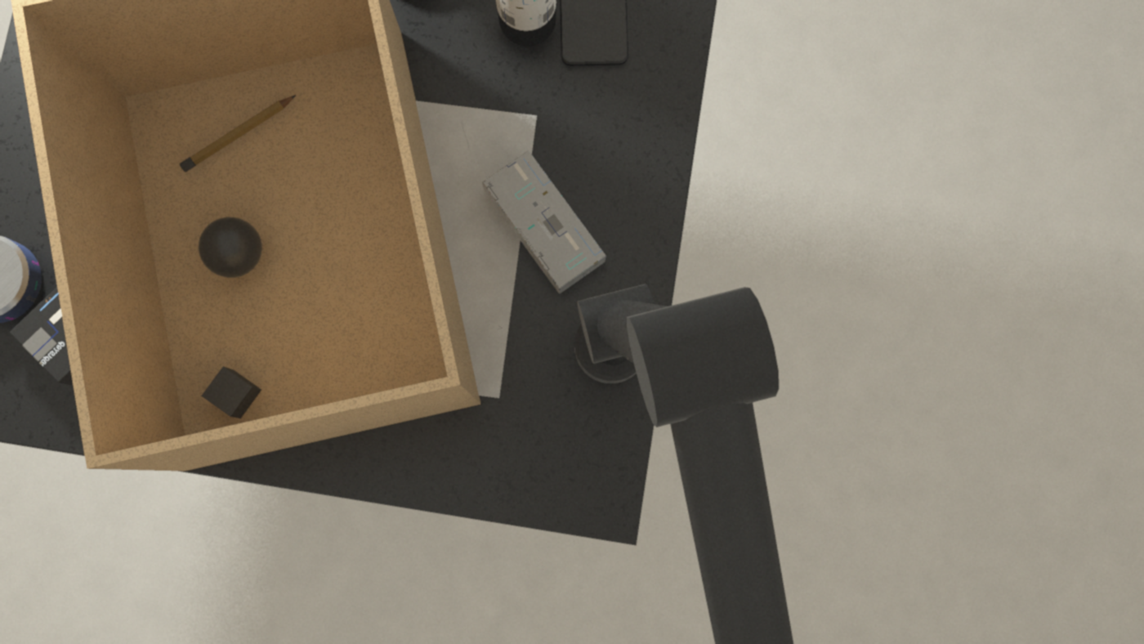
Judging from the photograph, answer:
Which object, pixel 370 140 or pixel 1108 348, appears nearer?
pixel 370 140

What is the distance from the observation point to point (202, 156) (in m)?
1.107

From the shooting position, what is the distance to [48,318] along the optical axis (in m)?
1.064

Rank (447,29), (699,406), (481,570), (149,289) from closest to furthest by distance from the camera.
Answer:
(699,406), (149,289), (447,29), (481,570)

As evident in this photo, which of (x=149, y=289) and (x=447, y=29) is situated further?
(x=447, y=29)

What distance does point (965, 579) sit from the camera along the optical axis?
1819 mm

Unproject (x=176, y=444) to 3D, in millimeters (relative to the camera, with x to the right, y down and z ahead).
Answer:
(-313, 97, 860)

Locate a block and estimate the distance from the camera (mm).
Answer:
(231, 392), 1048 mm

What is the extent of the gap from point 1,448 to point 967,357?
1.651 metres

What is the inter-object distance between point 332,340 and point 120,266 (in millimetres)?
208

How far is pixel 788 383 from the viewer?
1864 mm

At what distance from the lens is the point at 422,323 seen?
109.4 cm

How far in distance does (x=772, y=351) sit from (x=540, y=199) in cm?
61.0

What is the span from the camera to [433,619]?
5.913 feet

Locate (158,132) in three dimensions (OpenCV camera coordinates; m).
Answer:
(-0.426, -0.195, 1.121)

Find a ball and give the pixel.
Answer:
[230,247]

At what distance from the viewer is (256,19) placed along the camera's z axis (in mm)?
1025

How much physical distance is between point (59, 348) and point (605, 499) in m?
0.553

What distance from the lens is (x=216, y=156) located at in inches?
43.99
